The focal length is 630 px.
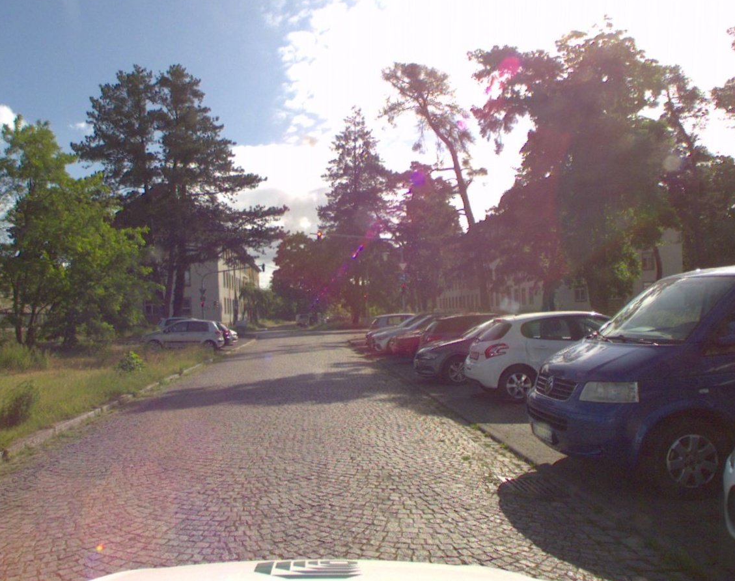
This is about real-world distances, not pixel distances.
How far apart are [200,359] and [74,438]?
44.3ft

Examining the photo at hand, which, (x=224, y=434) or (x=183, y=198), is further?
(x=183, y=198)

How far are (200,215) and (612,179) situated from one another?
92.4 feet

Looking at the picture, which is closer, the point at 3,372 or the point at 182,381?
the point at 182,381

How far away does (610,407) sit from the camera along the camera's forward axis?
214 inches

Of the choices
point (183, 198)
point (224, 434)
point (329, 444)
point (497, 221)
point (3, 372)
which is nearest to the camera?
point (329, 444)

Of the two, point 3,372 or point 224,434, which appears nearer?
point 224,434

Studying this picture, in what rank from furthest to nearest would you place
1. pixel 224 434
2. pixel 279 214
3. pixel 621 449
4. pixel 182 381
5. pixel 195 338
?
pixel 279 214 → pixel 195 338 → pixel 182 381 → pixel 224 434 → pixel 621 449

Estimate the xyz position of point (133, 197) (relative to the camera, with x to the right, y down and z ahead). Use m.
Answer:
(-16.99, -6.61, 44.23)

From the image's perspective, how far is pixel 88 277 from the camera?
2512cm

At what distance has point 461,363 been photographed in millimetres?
13791

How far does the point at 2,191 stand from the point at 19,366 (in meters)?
9.09

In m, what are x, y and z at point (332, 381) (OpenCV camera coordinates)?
(-0.87, 2.05, 14.32)

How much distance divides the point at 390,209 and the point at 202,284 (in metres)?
25.0

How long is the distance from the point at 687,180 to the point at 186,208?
47.7 m

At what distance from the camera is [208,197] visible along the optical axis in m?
50.0

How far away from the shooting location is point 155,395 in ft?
42.0

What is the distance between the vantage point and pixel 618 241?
4017 cm

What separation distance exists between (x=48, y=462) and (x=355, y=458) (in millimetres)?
3476

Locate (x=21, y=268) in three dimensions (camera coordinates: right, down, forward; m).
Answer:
(-15.31, -0.96, 26.36)

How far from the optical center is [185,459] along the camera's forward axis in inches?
258

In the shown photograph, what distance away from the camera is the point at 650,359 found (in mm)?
5519

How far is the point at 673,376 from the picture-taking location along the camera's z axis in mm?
5493
